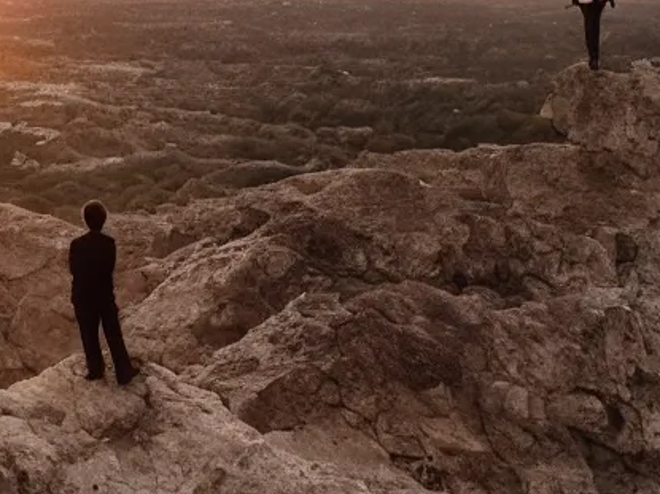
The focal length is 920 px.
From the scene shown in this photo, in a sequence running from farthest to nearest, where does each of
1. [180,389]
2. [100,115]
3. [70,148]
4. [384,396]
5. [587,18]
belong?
[100,115] > [70,148] > [587,18] > [384,396] > [180,389]

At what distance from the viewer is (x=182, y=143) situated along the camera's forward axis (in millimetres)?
64781

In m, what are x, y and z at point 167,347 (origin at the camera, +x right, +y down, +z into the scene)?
(-1.77, 1.10, 9.90)

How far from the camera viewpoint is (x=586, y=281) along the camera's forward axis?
12176 millimetres

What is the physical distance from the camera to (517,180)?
15407 mm

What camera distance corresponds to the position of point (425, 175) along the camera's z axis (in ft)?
54.4

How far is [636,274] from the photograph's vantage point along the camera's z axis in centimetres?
1372

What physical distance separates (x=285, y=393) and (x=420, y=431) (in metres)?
1.30

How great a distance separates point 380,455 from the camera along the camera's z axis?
27.7 ft

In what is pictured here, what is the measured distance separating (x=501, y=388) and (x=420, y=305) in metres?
1.15

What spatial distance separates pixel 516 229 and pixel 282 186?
3639mm

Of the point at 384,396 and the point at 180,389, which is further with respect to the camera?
the point at 384,396

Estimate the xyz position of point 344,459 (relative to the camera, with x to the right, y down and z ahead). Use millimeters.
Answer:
(101, 1861, 8172)

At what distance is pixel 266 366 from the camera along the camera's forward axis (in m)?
8.93

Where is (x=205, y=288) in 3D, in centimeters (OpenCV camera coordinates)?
(-148, 49, 1084)

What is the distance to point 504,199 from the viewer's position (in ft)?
49.7

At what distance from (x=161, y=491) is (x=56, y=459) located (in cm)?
79

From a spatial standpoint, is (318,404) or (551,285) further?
(551,285)

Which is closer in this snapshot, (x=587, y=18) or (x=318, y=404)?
(x=318, y=404)

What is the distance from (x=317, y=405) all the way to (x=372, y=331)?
1.10 m

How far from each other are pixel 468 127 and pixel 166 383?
60783mm

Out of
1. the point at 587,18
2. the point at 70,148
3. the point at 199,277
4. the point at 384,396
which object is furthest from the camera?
the point at 70,148

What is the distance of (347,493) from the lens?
6.79 metres
